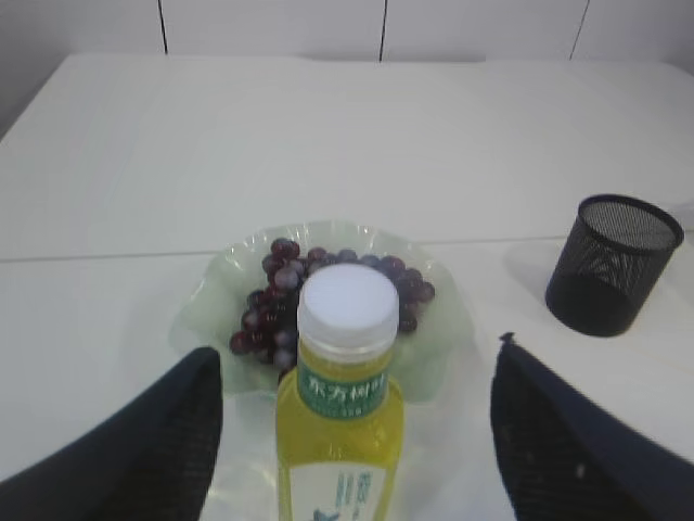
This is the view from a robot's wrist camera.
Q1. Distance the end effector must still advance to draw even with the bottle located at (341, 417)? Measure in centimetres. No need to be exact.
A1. 9cm.

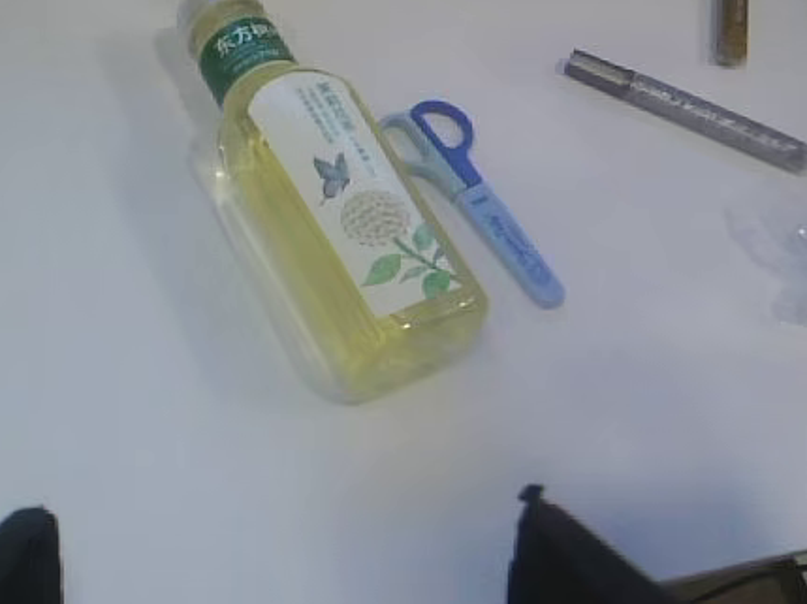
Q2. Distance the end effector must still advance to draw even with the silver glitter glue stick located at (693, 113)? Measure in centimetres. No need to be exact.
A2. 38cm.

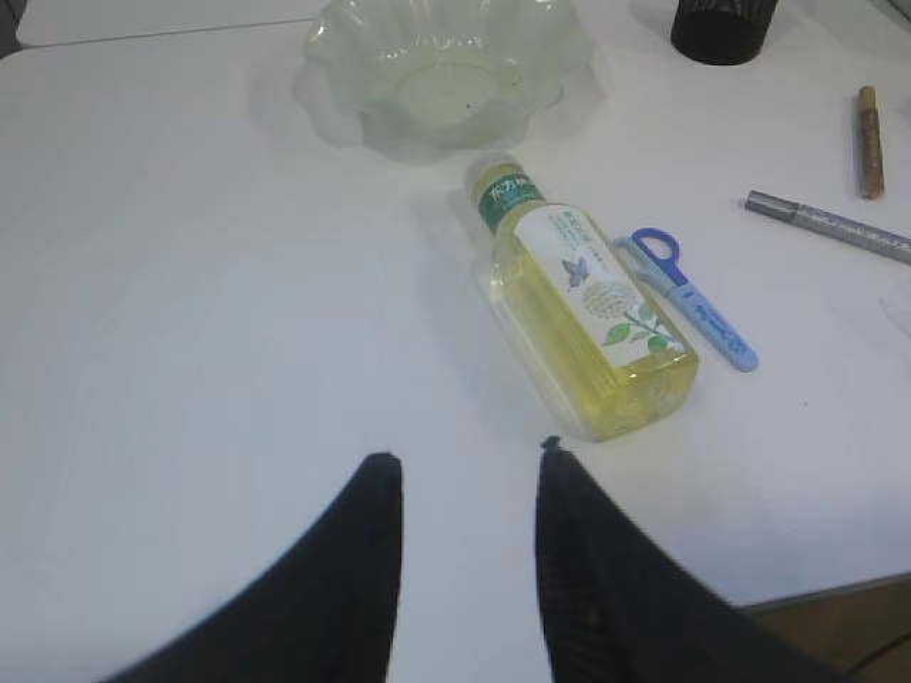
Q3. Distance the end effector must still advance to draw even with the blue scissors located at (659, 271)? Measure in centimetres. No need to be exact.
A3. 34cm.

